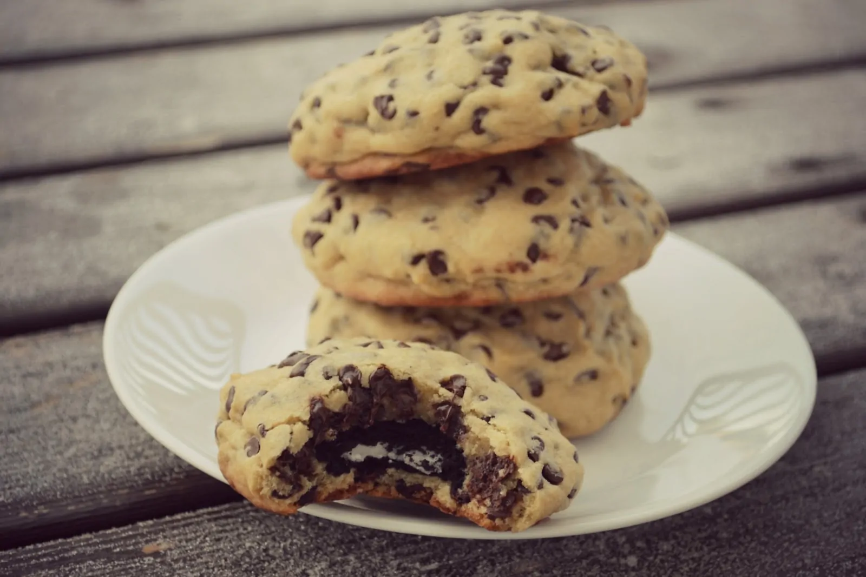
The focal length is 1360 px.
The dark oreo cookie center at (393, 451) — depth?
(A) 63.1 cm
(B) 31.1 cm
B
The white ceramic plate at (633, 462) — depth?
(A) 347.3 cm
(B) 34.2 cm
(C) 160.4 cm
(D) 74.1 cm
B
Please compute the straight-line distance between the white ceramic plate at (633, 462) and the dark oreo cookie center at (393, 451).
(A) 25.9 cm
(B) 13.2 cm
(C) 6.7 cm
C
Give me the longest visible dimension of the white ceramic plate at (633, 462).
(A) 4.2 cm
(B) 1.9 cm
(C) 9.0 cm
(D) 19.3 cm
D
